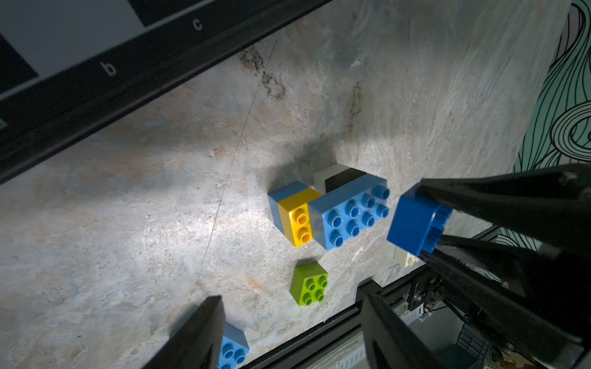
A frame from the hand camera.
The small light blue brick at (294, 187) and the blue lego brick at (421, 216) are 4 inches apart.
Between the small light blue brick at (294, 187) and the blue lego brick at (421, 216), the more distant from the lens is the small light blue brick.
